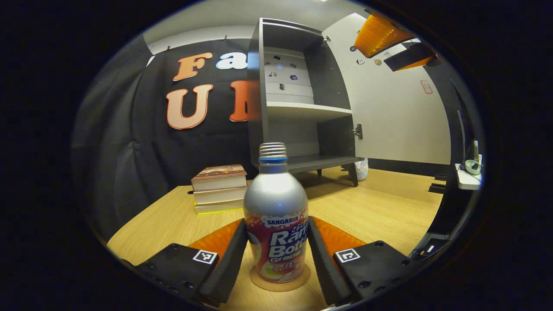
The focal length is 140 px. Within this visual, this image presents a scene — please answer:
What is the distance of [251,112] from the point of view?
1.889ft

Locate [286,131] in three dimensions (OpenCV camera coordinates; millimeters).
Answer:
(37, -154, 688)

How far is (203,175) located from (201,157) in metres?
0.382

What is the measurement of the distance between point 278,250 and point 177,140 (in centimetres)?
89.8

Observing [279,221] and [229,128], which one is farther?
[229,128]

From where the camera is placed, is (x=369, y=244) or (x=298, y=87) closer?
(x=369, y=244)

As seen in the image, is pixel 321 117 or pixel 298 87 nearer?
pixel 321 117

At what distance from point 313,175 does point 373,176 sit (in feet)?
1.157

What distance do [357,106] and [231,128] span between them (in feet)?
2.216

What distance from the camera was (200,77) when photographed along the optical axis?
0.690 metres

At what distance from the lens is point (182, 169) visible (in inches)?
28.68

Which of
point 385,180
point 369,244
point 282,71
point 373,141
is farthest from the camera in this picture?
point 282,71

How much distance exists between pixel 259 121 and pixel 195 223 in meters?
0.410

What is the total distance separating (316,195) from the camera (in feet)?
1.670

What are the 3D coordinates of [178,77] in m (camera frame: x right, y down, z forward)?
(-0.721, -0.660, 0.629)

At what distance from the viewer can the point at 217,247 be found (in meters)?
0.079

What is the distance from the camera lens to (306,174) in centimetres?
82.8

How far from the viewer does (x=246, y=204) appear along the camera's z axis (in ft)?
0.354

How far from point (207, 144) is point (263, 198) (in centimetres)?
78.6

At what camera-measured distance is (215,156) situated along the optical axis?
0.776 m

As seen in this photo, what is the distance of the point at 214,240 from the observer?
0.288ft

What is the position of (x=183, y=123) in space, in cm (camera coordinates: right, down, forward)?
(-59.3, -24.3, 69.7)

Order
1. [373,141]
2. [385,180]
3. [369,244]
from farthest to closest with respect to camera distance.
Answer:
[385,180]
[373,141]
[369,244]
